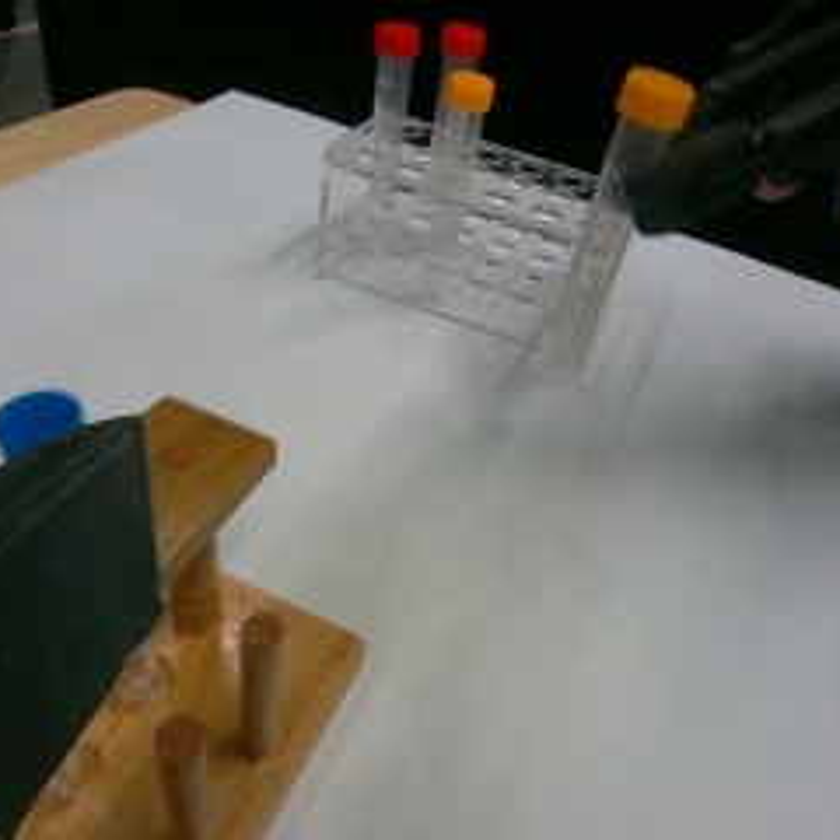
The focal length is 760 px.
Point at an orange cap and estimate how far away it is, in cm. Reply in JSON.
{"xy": [659, 96], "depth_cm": 22.4}
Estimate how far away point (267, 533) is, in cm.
28.3
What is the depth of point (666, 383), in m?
0.397
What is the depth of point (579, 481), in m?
0.331
